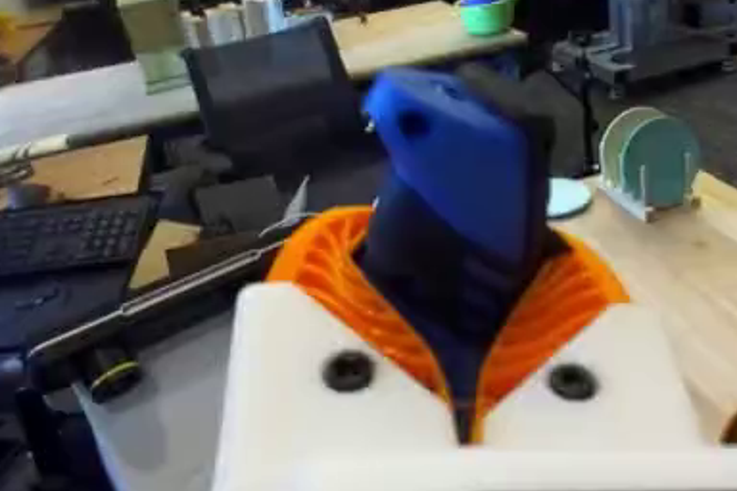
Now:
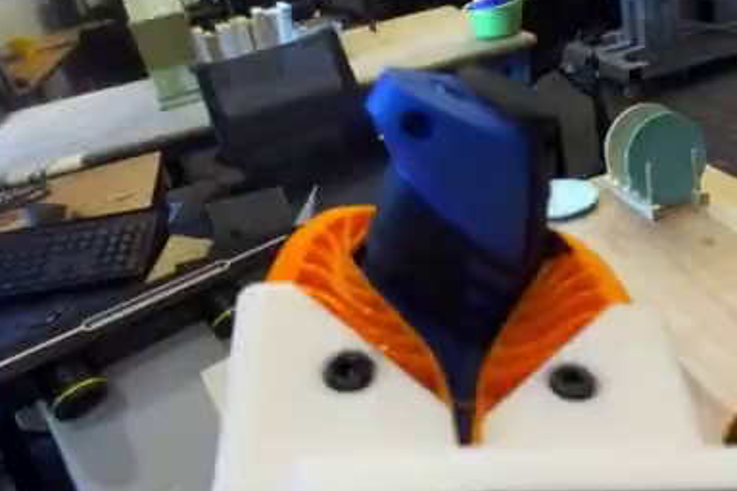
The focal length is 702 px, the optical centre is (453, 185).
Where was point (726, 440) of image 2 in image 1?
[724, 440]
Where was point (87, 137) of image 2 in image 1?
[71, 118]
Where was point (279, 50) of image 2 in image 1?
[269, 39]
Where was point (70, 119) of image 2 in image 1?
[53, 99]
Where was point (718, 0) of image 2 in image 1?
[705, 6]
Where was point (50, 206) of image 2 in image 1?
[34, 186]
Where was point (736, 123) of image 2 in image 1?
[718, 128]
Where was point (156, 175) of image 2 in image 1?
[142, 159]
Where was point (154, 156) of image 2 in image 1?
[140, 140]
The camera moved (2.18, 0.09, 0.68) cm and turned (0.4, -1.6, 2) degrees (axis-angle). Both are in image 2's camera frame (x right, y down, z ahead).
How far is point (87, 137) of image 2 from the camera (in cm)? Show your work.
Match in image 1: (71, 118)
Lens distortion: small
Without the rotation = (71, 118) rotated by (-0.4, 1.6, -2) degrees = (94, 137)
Parallax in x = 94 - 87 = 7 px, too small to triangulate
Depth ≈ 223.4 cm
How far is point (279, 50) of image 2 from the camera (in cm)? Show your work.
Match in image 1: (269, 39)
Lens distortion: small
Without the rotation = (269, 39) rotated by (-0.4, 1.6, -2) degrees = (285, 51)
Parallax in x = 285 - 279 = 6 px, too small to triangulate
Depth ≈ 218.9 cm
